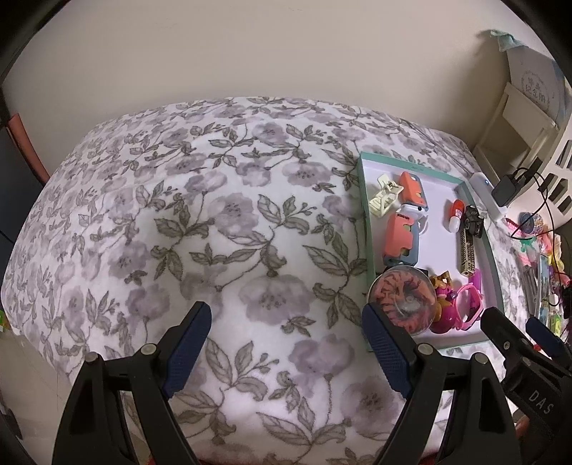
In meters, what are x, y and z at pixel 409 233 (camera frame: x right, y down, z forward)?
(0.144, -0.015, 0.225)

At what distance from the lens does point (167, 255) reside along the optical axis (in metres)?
0.26

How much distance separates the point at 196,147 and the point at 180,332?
38.3 centimetres

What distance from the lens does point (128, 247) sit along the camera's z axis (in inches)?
10.18

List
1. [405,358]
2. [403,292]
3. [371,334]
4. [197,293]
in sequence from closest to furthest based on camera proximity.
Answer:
[405,358], [371,334], [403,292], [197,293]

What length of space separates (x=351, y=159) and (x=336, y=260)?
0.20 metres

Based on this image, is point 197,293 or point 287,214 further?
point 287,214

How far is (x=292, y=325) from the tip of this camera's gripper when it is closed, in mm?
103

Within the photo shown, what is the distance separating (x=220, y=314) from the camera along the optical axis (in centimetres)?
22.4

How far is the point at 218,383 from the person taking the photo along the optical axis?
0.610 ft

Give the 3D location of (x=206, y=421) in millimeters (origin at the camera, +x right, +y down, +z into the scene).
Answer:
(-81, 182, 163)

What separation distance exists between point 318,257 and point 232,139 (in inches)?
11.03

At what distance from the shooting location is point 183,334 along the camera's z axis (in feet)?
0.26

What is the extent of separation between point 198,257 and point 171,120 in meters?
0.41

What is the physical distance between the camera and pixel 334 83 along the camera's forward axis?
43.2cm

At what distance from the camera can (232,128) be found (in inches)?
15.35

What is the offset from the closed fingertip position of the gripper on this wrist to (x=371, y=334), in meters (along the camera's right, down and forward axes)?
(0.044, 0.010, -0.032)

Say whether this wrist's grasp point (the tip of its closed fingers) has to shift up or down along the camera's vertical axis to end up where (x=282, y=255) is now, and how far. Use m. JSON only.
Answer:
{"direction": "up", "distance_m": 0.023}

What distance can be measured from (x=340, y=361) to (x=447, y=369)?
0.537 feet

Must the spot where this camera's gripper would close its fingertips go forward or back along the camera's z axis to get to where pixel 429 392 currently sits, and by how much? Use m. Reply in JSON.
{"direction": "back", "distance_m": 0.083}

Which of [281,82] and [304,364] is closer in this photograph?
[304,364]

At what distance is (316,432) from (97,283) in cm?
33.8

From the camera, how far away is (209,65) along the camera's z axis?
0.41 metres

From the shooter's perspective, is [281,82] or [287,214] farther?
[281,82]

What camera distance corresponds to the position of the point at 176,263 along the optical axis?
0.823 ft

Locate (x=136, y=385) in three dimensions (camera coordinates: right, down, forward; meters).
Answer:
(-0.049, 0.046, 0.049)

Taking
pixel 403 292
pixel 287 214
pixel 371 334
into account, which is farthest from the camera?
pixel 287 214
